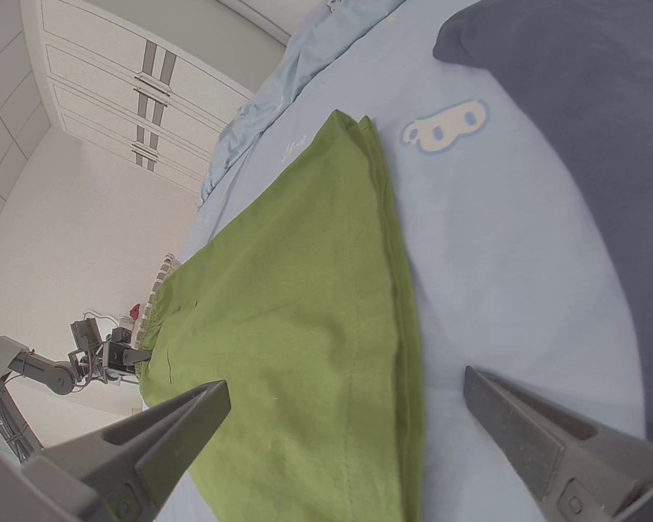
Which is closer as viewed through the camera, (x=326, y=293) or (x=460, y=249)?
(x=460, y=249)

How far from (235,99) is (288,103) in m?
0.963

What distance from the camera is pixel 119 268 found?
2.628 meters

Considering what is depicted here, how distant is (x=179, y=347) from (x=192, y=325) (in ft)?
0.133

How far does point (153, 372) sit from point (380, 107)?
1.347 feet

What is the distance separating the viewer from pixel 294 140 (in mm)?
330

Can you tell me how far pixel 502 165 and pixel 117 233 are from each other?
134.19 inches

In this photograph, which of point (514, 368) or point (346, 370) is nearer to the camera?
point (514, 368)

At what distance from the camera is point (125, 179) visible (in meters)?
2.157

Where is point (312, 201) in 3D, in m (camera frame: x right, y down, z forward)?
(-0.009, -0.039, 0.163)

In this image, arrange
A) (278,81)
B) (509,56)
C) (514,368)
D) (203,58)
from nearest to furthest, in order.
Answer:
1. (514,368)
2. (509,56)
3. (278,81)
4. (203,58)

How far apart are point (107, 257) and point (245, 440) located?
3.534 metres

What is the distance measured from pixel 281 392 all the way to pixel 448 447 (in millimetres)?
81

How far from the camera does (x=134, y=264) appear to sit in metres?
2.670

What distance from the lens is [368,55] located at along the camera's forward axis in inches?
10.24

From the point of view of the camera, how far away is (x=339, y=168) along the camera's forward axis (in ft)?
0.500

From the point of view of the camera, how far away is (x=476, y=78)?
11.2cm

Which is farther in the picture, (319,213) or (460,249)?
(319,213)

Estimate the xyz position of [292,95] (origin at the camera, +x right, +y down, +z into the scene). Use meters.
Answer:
(-0.072, -0.337, 0.463)

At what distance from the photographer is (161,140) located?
5.291ft

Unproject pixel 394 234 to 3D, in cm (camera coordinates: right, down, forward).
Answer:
(3.2, -1.2, 11.6)

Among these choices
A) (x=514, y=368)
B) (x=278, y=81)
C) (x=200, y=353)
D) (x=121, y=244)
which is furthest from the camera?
(x=121, y=244)

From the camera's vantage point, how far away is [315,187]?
0.165 m
